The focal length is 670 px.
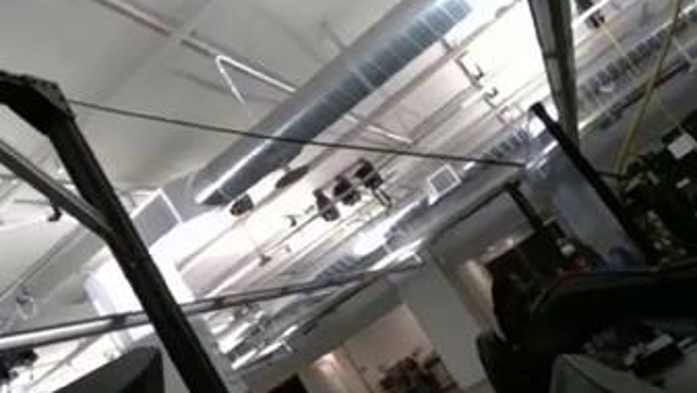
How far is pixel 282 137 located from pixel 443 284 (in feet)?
7.629

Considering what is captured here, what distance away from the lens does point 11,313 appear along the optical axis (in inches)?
145.71

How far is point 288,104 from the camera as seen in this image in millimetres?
3604

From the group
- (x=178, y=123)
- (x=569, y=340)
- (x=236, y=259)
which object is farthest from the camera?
(x=236, y=259)

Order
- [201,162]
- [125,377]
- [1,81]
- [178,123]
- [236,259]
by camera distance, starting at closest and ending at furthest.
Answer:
1. [125,377]
2. [1,81]
3. [178,123]
4. [201,162]
5. [236,259]

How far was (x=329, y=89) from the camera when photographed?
357.5cm

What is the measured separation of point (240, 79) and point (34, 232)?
1.404m

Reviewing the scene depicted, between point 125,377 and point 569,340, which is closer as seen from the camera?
point 125,377

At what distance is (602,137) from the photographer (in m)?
5.637

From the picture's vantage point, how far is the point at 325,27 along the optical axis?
379.6cm

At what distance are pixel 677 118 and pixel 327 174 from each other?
2833 mm

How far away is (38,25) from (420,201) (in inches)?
132.68

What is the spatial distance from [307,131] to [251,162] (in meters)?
0.342

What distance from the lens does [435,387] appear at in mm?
5198

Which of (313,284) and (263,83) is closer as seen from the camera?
(263,83)

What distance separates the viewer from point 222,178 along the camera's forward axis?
362.2 centimetres

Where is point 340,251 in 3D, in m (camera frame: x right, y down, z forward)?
(-0.075, 0.442, 5.335)

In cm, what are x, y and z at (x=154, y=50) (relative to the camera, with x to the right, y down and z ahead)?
(-90.0, -66.7, 311.2)

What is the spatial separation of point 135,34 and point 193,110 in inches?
29.03

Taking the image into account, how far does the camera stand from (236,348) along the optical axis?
5.246 meters

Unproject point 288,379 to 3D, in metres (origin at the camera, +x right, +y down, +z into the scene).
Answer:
(-0.481, 1.456, 5.211)

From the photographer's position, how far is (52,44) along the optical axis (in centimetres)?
272.4

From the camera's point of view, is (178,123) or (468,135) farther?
(468,135)
